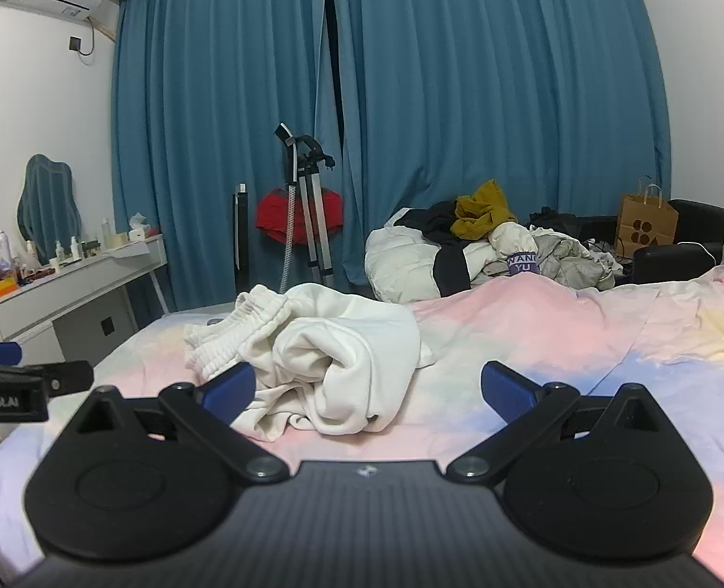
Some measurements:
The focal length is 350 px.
**Question:** What's the distance from my viewpoint to the point at 199,191? Reply in plain English.
**Answer:** Its depth is about 1.62 m.

**Question:** Which is further into the scene, the point at 369,266 or the point at 397,219? Reply in plain English.
**Answer:** The point at 397,219 is deeper.

**Question:** Estimate depth: the point at 294,147. Reply in plain English.
**Answer:** Roughly 1.27 m from the viewpoint.

**Question:** How far away does the point at 389,200 sit from the point where this was shot? Reply in plain English.
**Answer:** The depth is 1.49 m.

**Question:** Is it more than 2 m from the camera to the point at 583,163? (yes/no)
**Answer:** No

